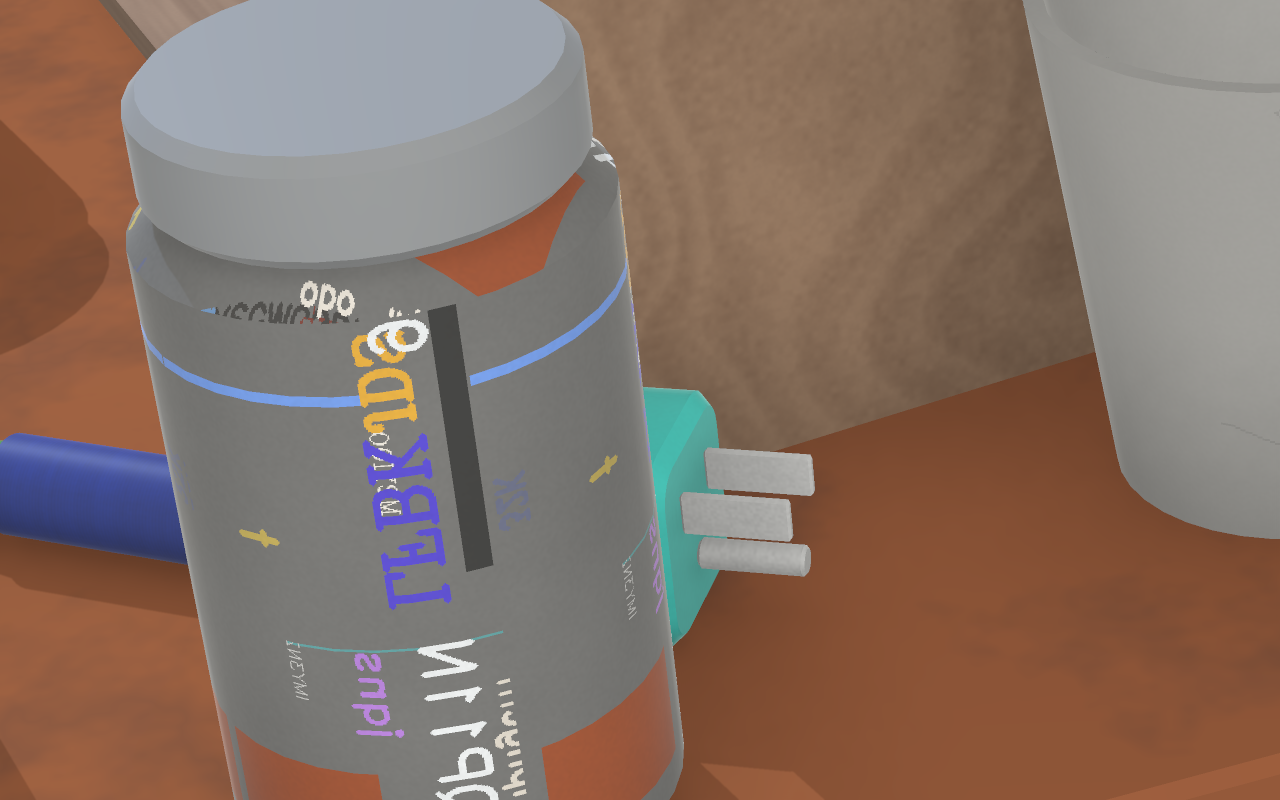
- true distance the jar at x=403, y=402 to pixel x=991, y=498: 15.0 centimeters
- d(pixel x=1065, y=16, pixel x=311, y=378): 16.0 centimeters
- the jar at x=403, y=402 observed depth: 41.1 centimeters
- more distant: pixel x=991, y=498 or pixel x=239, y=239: pixel x=991, y=498
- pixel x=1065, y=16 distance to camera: 51.8 centimeters
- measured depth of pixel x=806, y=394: 55.2 centimeters
